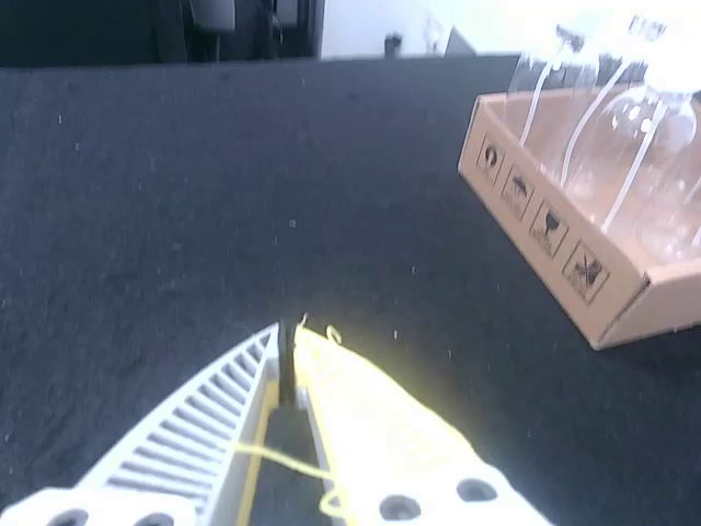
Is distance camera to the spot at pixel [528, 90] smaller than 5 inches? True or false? false
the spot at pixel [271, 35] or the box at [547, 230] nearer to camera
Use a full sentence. Of the spot at pixel [271, 35] and the box at [547, 230], the shallower in depth is the box at [547, 230].
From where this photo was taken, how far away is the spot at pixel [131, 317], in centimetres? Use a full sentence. From where the picture was taken, the spot at pixel [131, 317] is about 24.6 centimetres away.
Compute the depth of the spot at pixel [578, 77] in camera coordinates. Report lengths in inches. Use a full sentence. The z-distance from the camera to the spot at pixel [578, 77] is 10.6 inches.
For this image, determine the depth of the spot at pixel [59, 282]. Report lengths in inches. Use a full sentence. The camera sees the spot at pixel [59, 282] at a depth of 10.2 inches.
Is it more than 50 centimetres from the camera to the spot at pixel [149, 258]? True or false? false
